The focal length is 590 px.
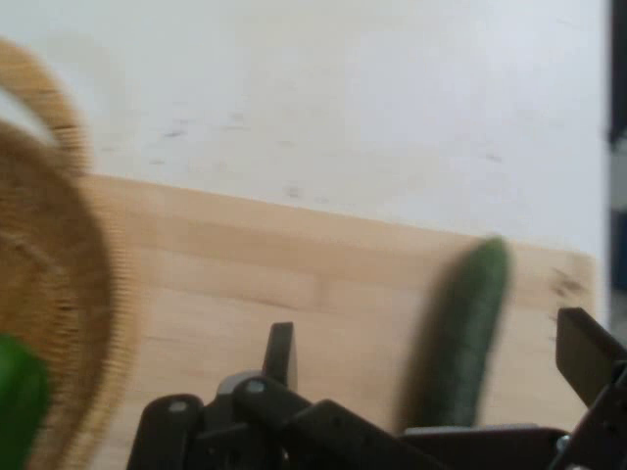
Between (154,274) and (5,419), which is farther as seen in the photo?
(154,274)

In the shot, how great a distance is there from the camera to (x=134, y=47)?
46.1 centimetres

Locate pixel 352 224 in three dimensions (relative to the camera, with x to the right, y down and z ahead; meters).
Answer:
(0.025, -0.006, 0.394)

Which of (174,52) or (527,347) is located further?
(174,52)

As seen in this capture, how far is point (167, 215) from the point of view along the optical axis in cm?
38.7

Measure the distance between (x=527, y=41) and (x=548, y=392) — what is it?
0.283 m

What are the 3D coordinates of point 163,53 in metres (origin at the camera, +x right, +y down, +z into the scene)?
(-0.116, -0.140, 0.460)

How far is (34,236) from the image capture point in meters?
0.357

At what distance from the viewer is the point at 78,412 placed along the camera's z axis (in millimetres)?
320

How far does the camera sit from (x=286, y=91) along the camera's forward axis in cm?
45.2

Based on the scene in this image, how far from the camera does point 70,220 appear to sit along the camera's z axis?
0.341 metres

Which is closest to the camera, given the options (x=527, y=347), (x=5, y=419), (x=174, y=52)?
(x=5, y=419)

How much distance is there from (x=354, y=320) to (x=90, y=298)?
0.154m

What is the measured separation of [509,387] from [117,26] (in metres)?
0.387

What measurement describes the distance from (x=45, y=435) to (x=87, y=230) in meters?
0.109

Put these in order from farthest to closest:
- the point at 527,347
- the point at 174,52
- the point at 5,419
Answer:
the point at 174,52, the point at 527,347, the point at 5,419

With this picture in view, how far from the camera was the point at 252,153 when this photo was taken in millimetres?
428

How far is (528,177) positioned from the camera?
43.1cm

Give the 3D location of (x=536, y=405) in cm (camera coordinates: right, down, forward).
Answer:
(13.0, 10.1, 35.0)

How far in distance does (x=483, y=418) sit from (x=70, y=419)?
0.751 feet

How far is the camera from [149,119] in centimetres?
43.5

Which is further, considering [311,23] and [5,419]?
[311,23]

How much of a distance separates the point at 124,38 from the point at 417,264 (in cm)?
28.6
